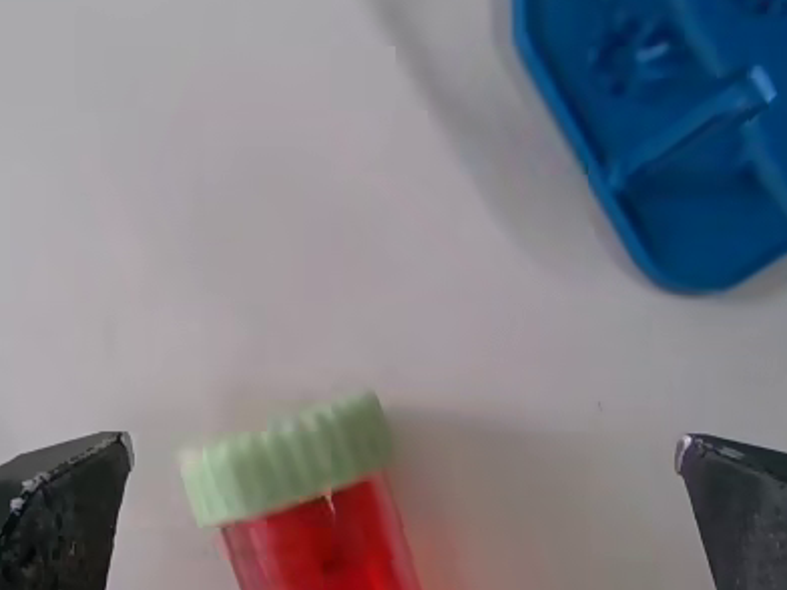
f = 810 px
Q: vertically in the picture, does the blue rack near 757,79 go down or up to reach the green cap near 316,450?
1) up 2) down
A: 2
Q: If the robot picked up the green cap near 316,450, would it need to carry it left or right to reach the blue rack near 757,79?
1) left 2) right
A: 2
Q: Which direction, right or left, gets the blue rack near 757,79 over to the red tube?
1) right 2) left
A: 2
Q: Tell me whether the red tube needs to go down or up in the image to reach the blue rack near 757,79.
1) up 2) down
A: 1
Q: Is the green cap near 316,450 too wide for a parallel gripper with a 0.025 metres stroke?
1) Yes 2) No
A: 2
